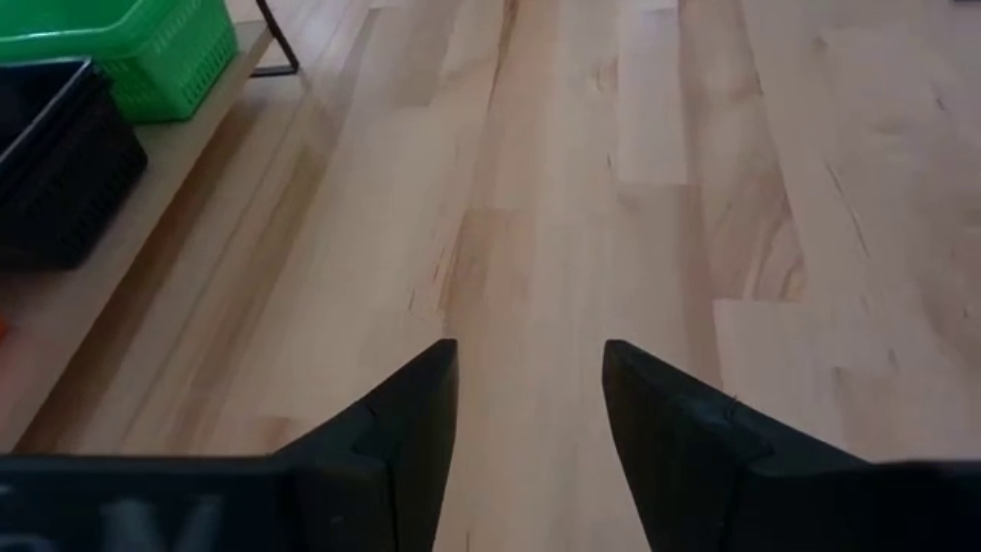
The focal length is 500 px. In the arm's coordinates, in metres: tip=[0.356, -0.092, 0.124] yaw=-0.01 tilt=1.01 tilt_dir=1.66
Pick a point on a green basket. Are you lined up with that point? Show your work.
Green basket: at (161, 45)
Where the gripper would land if lowered vertically: (565, 513)
Error right in the image ≈ -0.232 m
Error up in the image ≈ 0.263 m
Image right, in the arm's axes = (cos(yaw), sin(yaw)) = (cos(-0.01), sin(-0.01)) = (1.000, -0.010)
Image up, in the arm's axes = (-sin(yaw), cos(yaw)) = (0.010, 1.000)
Move = error right * image right + error up * image up = -0.232 * (1.000, -0.010) + 0.263 * (0.010, 1.000) = (-0.229, 0.265) m
Goal = tip + move = (0.356, -0.092) + (-0.229, 0.265) = (0.127, 0.173) m
Length of the move = sqrt((-0.229)^2 + 0.265^2) = 0.350 m
Lined up (within 0.02 m)? 0.350 >= 0.02, so no
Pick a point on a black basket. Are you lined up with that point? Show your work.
Black basket: at (72, 155)
Where the gripper would land if lowered vertically: (565, 513)
Error right in the image ≈ -0.243 m
Error up in the image ≈ 0.161 m
Image right, in the arm's axes = (cos(yaw), sin(yaw)) = (cos(-0.01), sin(-0.01)) = (1.000, -0.010)
Image up, in the arm's axes = (-sin(yaw), cos(yaw)) = (0.010, 1.000)
Move = error right * image right + error up * image up = -0.243 * (1.000, -0.010) + 0.161 * (0.010, 1.000) = (-0.241, 0.163) m
Goal = tip + move = (0.356, -0.092) + (-0.241, 0.163) = (0.115, 0.071) m
Length of the move = sqrt((-0.241)^2 + 0.163^2) = 0.291 m
Lined up (within 0.02 m)? 0.291 >= 0.02, so no
